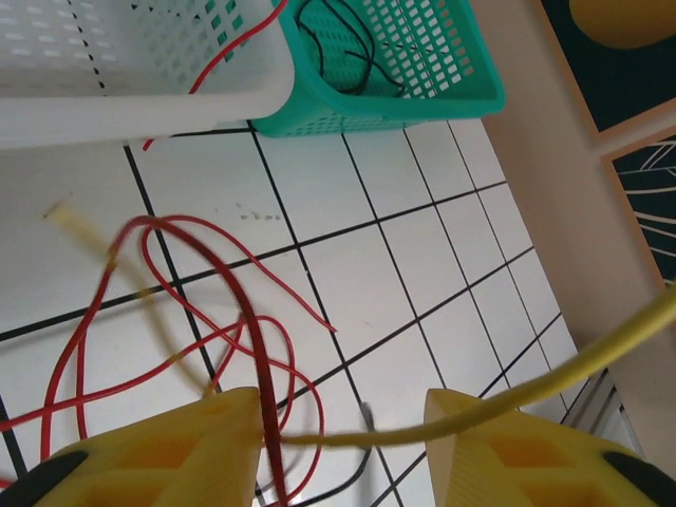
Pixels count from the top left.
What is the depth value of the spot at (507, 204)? 575 millimetres.
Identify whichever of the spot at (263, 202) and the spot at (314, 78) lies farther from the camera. The spot at (263, 202).
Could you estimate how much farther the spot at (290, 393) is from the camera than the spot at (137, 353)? 52 millimetres.
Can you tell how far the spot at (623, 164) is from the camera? 554 millimetres.
